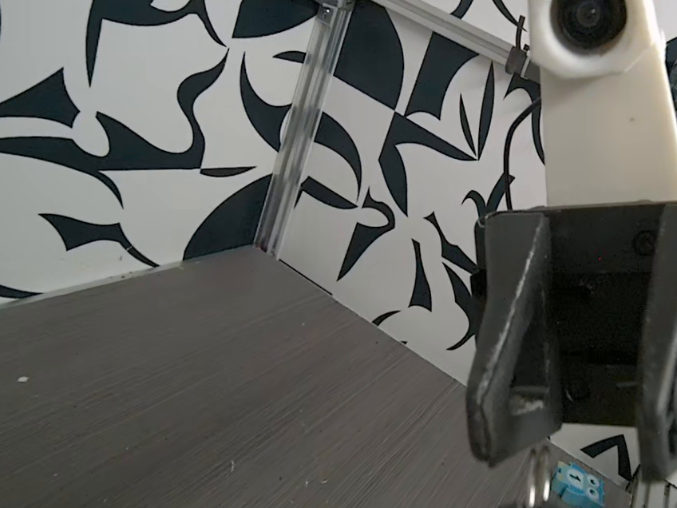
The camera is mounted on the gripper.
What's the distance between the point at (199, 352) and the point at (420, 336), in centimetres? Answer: around 34.6 cm
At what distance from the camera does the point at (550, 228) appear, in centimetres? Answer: around 16.0 cm
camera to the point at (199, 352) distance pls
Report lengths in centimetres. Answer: around 74.3 cm
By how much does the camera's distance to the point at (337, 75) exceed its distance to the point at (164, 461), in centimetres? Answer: around 33.6 cm
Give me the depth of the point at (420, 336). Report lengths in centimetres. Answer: around 92.5 cm
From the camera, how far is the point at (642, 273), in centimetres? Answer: around 14.7 cm
